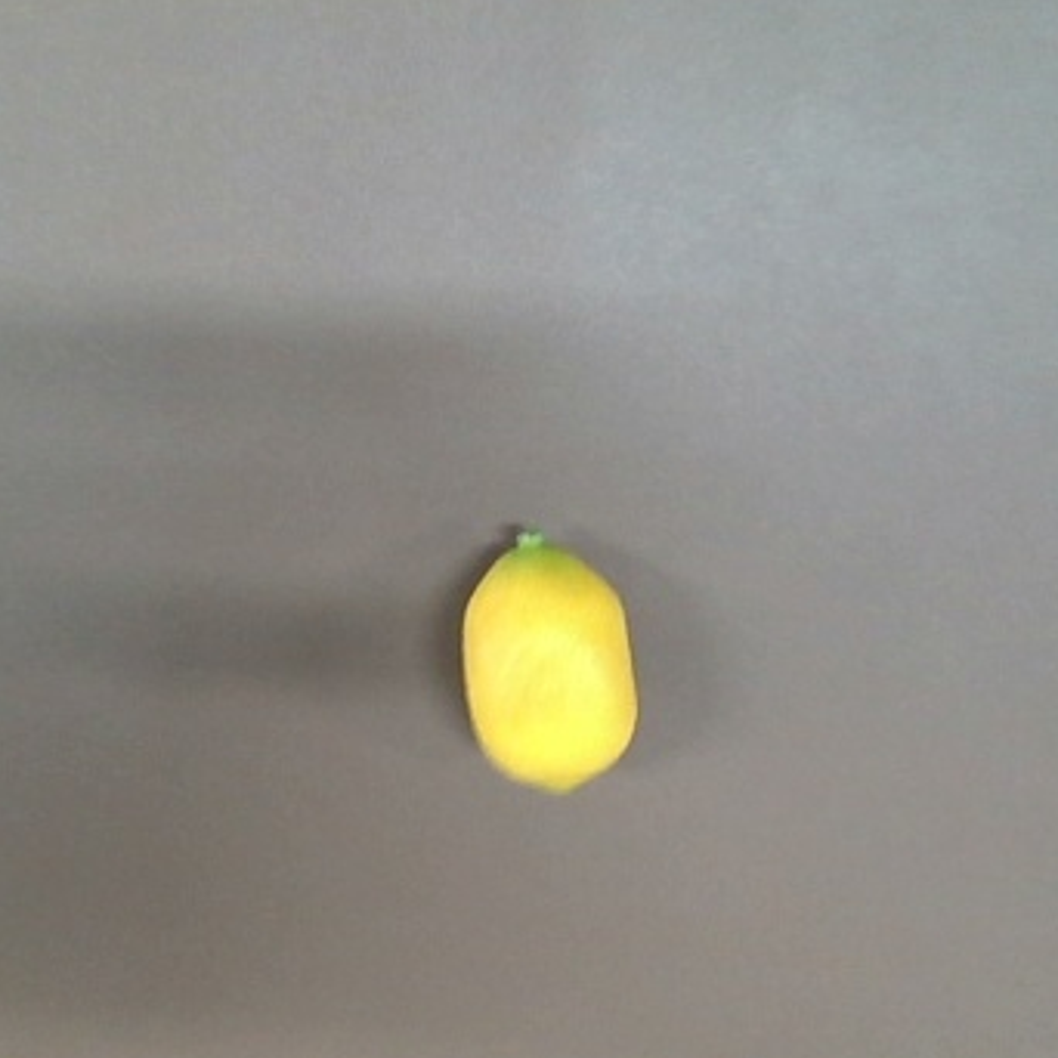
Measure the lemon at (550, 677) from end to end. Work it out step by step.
Actual size ≈ 8.6 cm
Edges: (550, 546), (550, 790)
Apparent size = 790 - 546 = 244 px
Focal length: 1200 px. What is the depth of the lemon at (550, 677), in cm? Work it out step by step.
Distance = focal length × actual size / apparent size = 1200 × 8.6 / 244 = 42.3 cm
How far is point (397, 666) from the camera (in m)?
0.469
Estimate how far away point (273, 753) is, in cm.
48.3
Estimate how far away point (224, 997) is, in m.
0.519
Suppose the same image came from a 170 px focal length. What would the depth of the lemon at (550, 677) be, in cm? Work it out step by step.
Distance = focal length × actual size / apparent size = 170 × 8.6 / 244 = 6.0 cm
